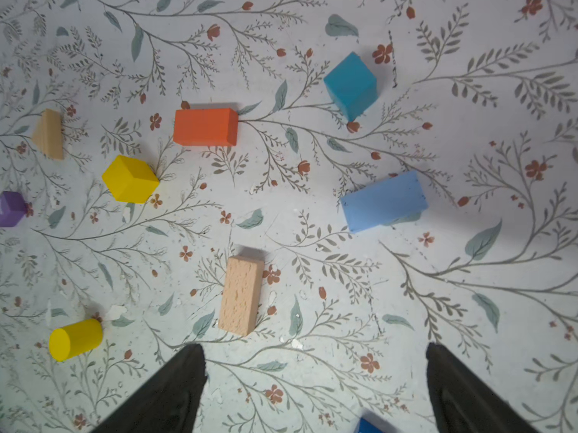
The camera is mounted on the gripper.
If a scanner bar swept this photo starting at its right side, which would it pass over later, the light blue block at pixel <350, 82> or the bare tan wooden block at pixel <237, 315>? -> the bare tan wooden block
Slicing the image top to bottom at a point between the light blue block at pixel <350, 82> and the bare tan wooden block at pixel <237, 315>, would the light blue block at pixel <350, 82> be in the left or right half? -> right
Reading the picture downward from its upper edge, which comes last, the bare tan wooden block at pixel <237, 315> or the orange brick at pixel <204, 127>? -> the bare tan wooden block
